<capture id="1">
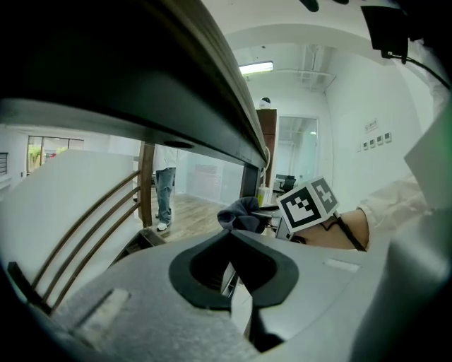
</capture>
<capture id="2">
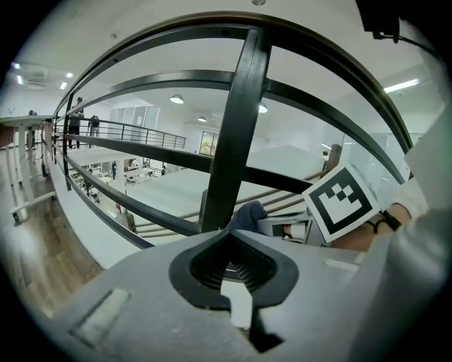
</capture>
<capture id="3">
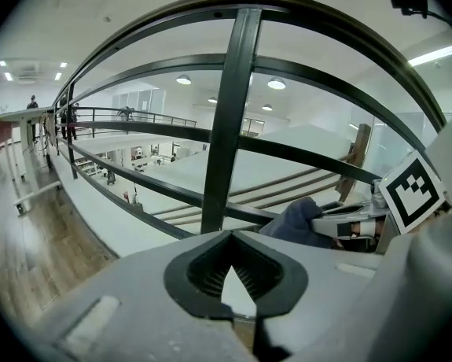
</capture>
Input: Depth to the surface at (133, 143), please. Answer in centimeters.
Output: roughly 360.1 centimeters
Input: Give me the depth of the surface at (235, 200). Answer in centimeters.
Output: roughly 196.1 centimeters
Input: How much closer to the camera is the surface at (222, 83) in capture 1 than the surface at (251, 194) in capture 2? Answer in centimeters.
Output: 165.1 centimeters
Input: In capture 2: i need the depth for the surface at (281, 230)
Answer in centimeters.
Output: roughly 15.7 centimeters
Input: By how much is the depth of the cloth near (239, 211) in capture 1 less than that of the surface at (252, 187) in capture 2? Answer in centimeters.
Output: 143.1 centimeters
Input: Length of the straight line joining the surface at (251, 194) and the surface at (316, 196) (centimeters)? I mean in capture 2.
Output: roughly 165.4 centimeters
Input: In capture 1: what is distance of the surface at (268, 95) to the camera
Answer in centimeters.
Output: roughly 221.3 centimeters
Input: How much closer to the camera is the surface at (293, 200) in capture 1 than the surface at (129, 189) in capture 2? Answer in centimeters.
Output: 187.5 centimeters
